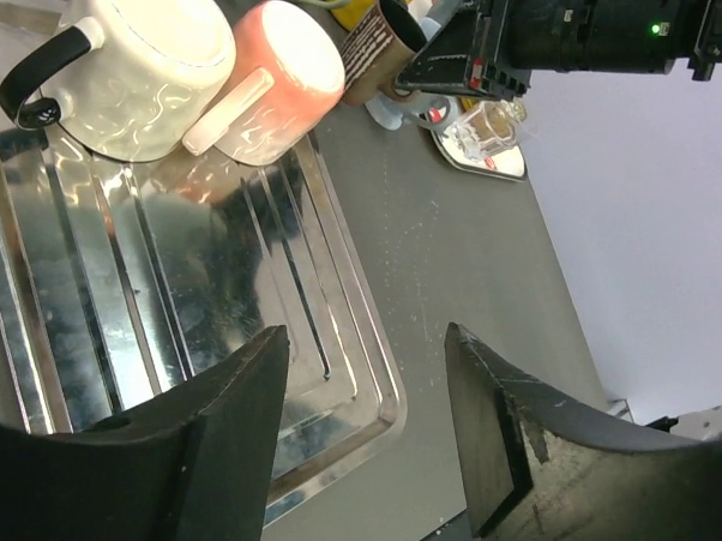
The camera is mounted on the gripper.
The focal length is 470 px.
Is the point at (362, 426) further away from the camera than the point at (584, 88)?
Options: Yes | No
No
Estimate the camera's range to the point at (67, 251).
Options: 25.8 centimetres | 47.6 centimetres
25.8 centimetres
how far between the point at (5, 121) and the point at (40, 256)
Options: 2.0 centimetres | 3.2 centimetres | 5.1 centimetres | 8.0 centimetres
8.0 centimetres
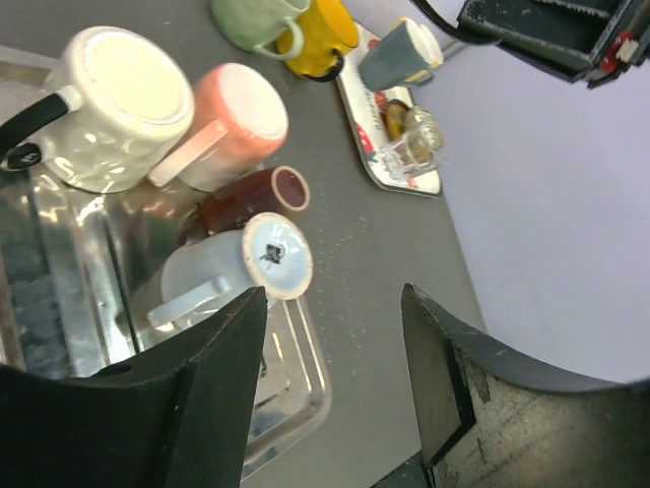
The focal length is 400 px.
Is the point at (555, 231) further away from the camera than the point at (287, 81)?
Options: Yes | No
Yes
Estimate the camera's range to the point at (249, 107).
Options: 63.1 centimetres | 32.5 centimetres
32.5 centimetres
how far between the point at (491, 323) and the point at (249, 107)
Options: 306.3 centimetres | 70.0 centimetres | 146.4 centimetres
70.0 centimetres
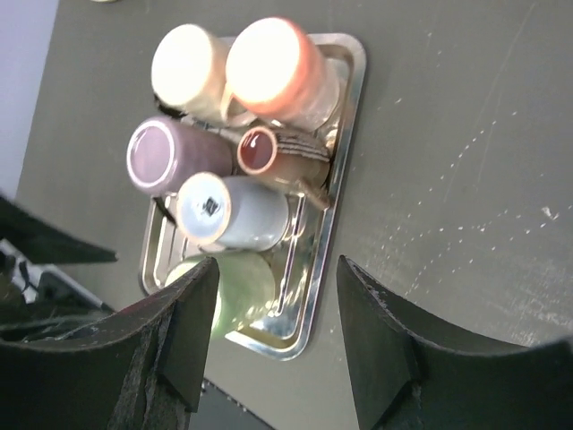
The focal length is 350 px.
Is the point at (186, 314) further away from the camera than the point at (501, 64)?
Options: Yes | No
No
Estimate the camera's range to the point at (151, 176).
Options: 36.5 centimetres | 123.8 centimetres | 82.4 centimetres | 54.8 centimetres
36.5 centimetres
how far between the point at (498, 199) and the point at (486, 319)
Options: 5.5 centimetres | 10.4 centimetres
10.4 centimetres
